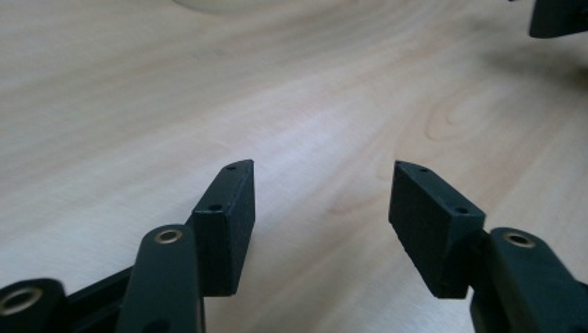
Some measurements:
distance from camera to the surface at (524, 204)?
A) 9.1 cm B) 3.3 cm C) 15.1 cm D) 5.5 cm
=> C
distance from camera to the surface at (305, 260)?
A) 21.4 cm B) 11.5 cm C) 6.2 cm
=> B
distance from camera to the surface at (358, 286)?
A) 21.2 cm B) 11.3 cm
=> B
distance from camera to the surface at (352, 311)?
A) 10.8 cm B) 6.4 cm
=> A
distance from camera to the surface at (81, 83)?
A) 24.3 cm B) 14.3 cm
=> B
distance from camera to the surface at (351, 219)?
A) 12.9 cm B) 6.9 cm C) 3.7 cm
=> A
